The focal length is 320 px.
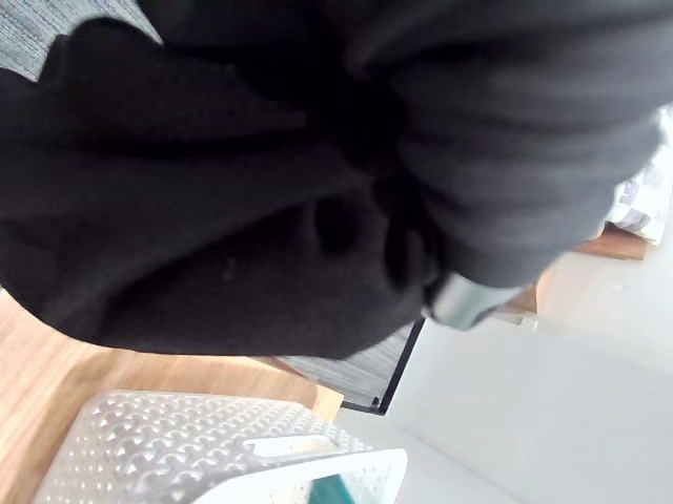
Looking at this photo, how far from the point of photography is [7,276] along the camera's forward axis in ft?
0.303

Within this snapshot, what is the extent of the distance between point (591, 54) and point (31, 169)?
4.54 inches

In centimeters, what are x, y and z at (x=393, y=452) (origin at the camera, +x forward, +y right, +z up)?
(31.7, 4.8, -18.9)

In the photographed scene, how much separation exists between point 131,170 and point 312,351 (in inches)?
2.48

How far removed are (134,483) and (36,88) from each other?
0.187 m

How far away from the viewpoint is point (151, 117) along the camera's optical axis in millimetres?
70

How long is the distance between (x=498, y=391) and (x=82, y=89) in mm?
1482

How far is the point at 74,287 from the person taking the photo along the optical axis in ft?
0.283

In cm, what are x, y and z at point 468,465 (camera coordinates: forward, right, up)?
(120.2, 46.2, -76.7)

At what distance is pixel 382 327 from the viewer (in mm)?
84

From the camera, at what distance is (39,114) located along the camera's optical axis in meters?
0.076

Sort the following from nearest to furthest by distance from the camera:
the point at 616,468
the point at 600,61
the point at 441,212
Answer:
the point at 600,61 < the point at 441,212 < the point at 616,468

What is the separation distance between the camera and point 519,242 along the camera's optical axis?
2.56 inches

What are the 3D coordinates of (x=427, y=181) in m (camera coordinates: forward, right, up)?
(0.064, 0.016, 0.016)

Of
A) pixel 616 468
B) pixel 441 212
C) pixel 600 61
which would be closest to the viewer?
pixel 600 61

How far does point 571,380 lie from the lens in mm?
1194

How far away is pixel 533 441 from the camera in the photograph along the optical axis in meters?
1.161

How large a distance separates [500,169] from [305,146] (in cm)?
3.9

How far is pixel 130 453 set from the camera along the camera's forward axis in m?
0.184

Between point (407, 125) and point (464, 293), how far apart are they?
4.3 centimetres

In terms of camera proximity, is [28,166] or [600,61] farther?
[28,166]

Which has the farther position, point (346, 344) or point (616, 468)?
point (616, 468)

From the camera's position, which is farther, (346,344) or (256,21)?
(346,344)
